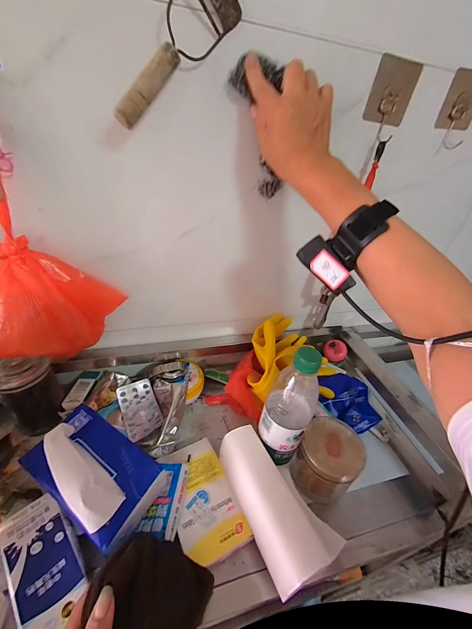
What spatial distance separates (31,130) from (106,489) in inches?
15.51

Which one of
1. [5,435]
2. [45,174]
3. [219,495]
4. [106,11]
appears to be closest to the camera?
[106,11]

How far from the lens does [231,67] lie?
28.8 centimetres

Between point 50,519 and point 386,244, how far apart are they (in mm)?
482

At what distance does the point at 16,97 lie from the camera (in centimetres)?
26.0

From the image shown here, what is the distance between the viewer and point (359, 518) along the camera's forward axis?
0.367 m

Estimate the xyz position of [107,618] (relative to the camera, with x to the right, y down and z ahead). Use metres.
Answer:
(-0.109, 0.257, 0.219)

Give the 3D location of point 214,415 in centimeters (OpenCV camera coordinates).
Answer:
(-3.9, 18.4, 47.3)

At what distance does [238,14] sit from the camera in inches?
10.38

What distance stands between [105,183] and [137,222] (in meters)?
0.058

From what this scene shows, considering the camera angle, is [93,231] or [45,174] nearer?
[45,174]

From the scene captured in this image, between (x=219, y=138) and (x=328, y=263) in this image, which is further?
(x=219, y=138)

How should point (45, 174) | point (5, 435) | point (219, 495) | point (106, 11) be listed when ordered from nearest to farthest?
point (106, 11) < point (45, 174) < point (219, 495) < point (5, 435)

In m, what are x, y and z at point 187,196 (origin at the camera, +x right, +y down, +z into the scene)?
(-0.068, -0.166, 0.364)

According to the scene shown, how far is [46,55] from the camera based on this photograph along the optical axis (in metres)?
0.253

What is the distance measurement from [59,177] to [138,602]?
44.9 centimetres

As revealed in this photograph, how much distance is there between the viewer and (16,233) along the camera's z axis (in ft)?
1.034

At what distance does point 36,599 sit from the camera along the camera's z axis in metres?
0.251

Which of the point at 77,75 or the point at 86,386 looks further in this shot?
the point at 86,386

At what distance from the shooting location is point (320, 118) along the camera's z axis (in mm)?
282

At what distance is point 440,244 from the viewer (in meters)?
0.515

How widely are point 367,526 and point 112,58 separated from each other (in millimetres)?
647

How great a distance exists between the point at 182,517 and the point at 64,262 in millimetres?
370
